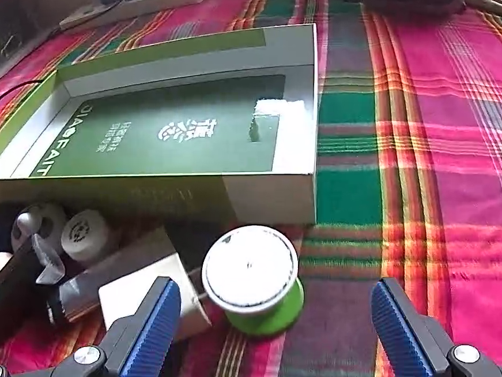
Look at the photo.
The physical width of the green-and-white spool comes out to 0.033m.
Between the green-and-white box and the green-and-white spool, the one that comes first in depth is the green-and-white spool.
